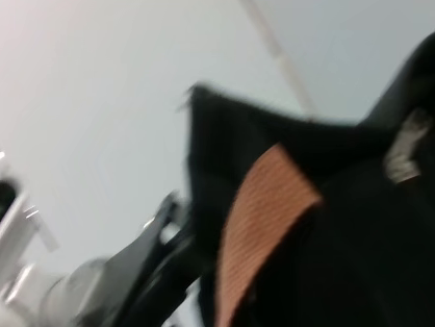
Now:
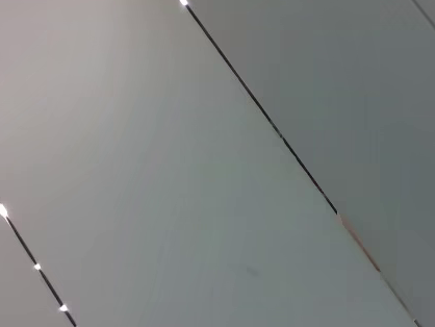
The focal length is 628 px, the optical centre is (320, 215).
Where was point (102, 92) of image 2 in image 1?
out of view
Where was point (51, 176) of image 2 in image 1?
out of view
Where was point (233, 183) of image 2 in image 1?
[161, 14]
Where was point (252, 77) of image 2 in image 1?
out of view
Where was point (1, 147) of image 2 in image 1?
out of view
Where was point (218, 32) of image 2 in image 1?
out of view
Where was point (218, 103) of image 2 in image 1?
out of view
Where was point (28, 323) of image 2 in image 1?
out of view
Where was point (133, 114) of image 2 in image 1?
out of view
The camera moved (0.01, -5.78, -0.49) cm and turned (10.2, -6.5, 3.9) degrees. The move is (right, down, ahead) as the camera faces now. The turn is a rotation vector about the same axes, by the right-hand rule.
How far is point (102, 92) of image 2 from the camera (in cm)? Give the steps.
Same point in image 1: out of view, so can't triangulate
Depth by eye ≈ 92.5 cm
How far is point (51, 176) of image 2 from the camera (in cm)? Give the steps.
Same point in image 1: out of view, so can't triangulate
Depth by eye ≈ 87.4 cm
